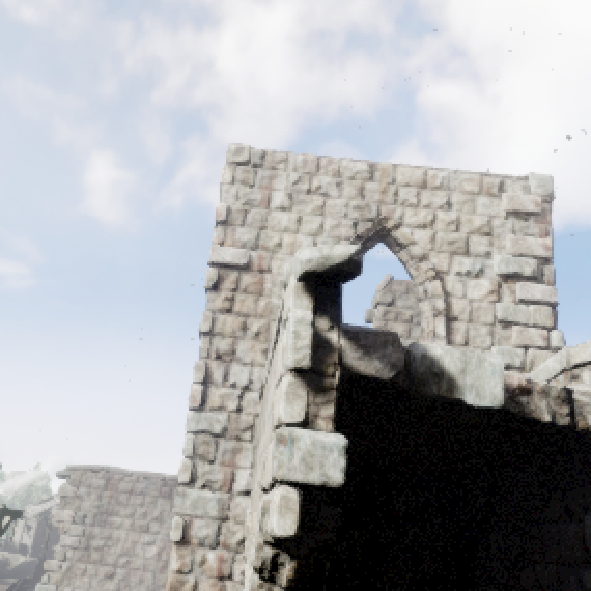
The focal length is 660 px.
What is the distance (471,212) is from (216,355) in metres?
5.32

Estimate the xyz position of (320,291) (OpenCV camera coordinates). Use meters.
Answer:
(0.19, -0.03, 5.55)

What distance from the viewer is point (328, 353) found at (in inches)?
205

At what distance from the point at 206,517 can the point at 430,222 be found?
6.41 metres

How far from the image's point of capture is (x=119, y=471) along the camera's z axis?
78.4 ft

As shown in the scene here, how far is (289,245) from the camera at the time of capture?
38.9 feet

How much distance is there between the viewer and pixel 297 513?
4.57 meters

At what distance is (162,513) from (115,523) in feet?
5.72

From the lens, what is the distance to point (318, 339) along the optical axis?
17.3ft

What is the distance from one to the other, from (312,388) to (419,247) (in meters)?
7.37

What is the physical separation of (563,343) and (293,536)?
27.8ft

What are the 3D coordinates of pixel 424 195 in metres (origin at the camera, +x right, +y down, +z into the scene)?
(2.30, -1.82, 12.46)

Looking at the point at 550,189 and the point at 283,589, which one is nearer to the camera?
the point at 283,589

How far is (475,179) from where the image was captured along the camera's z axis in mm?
12686

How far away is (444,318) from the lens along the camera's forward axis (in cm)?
1158

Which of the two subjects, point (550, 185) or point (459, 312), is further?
point (550, 185)

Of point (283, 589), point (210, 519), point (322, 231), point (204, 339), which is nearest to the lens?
point (283, 589)

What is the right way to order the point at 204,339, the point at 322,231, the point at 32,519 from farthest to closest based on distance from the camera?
1. the point at 32,519
2. the point at 322,231
3. the point at 204,339

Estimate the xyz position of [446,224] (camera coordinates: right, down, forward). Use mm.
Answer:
(2667, -1269, 12302)

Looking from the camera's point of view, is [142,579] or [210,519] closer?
[210,519]

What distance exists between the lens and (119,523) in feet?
76.6

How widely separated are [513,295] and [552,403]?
6042 mm

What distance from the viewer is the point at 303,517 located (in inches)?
191
